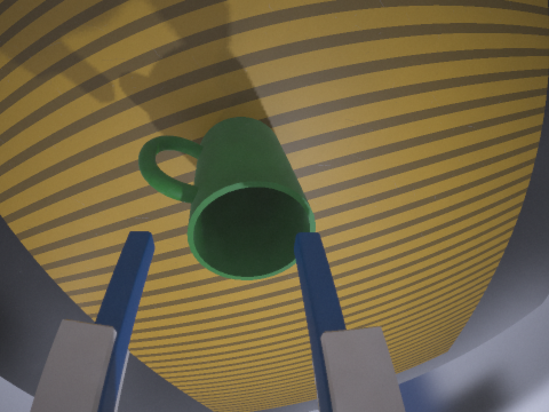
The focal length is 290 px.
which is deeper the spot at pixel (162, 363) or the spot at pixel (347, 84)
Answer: spot at pixel (162, 363)
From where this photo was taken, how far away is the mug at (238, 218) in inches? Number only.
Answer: 8.1
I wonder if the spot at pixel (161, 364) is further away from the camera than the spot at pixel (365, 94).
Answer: Yes.
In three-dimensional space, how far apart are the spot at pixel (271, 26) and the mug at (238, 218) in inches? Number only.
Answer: 5.4
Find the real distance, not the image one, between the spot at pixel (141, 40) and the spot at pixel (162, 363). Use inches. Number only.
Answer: 18.3
